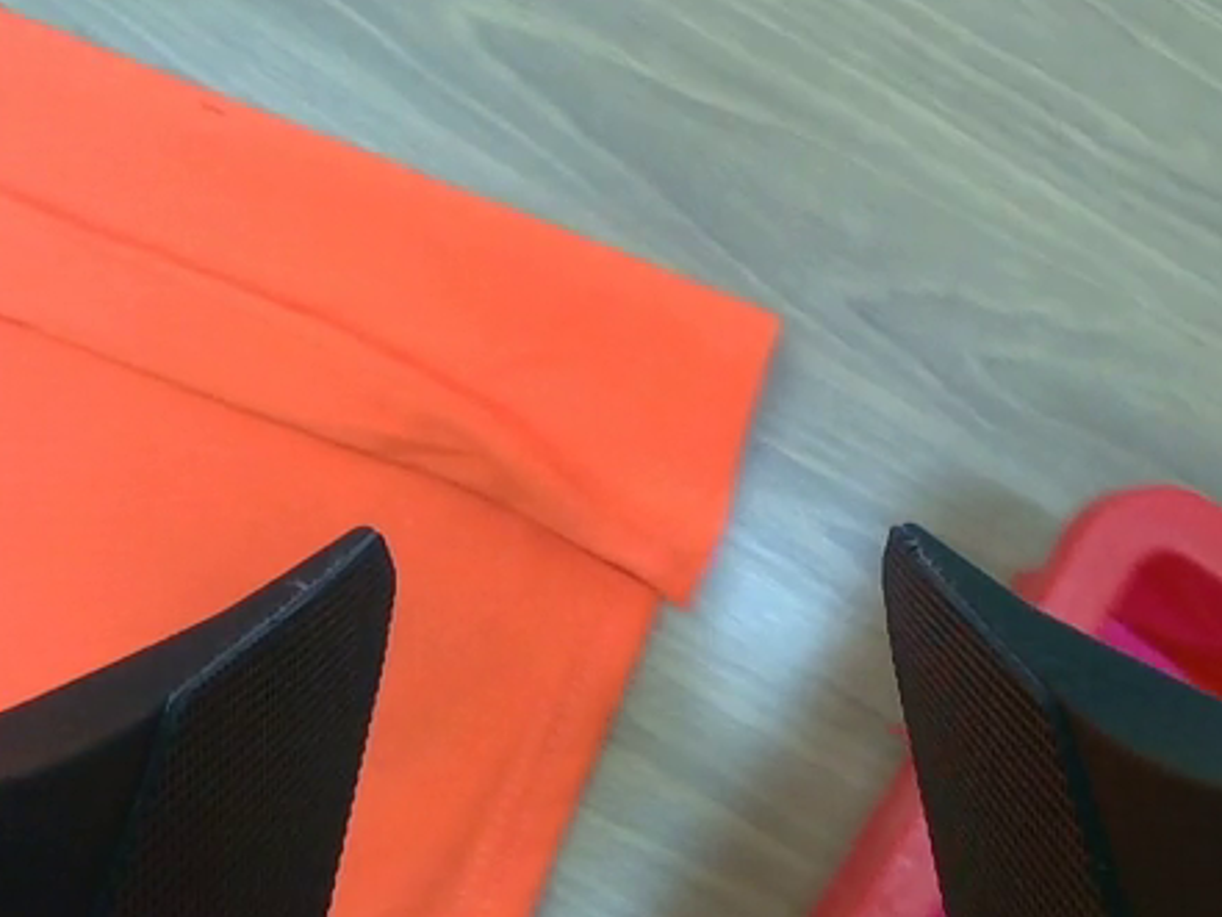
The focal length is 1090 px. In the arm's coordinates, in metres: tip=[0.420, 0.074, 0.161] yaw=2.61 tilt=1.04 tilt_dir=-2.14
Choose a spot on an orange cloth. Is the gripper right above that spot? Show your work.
Orange cloth: at (128, 339)
Where the gripper would land: (624, 572)
Error right in the picture ≈ -0.130 m
Error up in the picture ≈ 0.063 m
Picture right, in the arm's axes = (cos(yaw), sin(yaw)) = (cos(2.61), sin(2.61)) = (-0.862, 0.507)
Picture up, in the arm's axes = (-sin(yaw), cos(yaw)) = (-0.507, -0.862)
Move = error right × picture right + error up × picture up = -0.130 × (-0.862, 0.507) + 0.063 × (-0.507, -0.862) = (0.080, -0.120) m
Target = tip + move = (0.420, 0.074) + (0.080, -0.120) = (0.500, -0.046) m
Distance to move = √(0.080² + (-0.120)²) = 0.144 m
Lined up (within 0.02 m)? 0.144 ≥ 0.02, so no
